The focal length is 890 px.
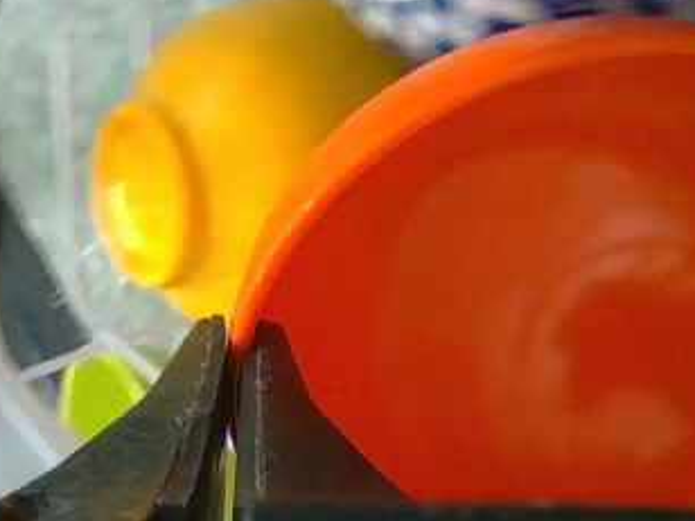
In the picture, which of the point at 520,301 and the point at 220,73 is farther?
the point at 220,73

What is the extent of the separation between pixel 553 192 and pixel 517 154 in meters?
0.011

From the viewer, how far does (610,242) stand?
0.164 meters

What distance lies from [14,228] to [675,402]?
0.517 meters

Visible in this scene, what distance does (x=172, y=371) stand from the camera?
0.378ft

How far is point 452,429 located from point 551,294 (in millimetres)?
32

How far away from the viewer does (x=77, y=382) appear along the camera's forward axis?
1.247 feet

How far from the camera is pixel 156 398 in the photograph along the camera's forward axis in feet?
0.342

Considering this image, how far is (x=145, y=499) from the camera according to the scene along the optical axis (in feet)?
0.244

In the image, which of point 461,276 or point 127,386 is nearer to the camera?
point 461,276

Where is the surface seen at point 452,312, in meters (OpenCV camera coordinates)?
(0.019, 0.010, 0.168)

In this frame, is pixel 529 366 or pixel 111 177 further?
pixel 111 177

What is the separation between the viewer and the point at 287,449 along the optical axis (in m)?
0.089

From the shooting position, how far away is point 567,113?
0.145 metres

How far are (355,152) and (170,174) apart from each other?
0.118 m

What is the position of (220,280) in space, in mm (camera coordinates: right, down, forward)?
(-33, 5, 228)

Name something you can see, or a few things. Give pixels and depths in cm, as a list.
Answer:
- red-orange bowl (594,262): 16.7 cm

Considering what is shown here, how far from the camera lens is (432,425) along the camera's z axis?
6.83 inches
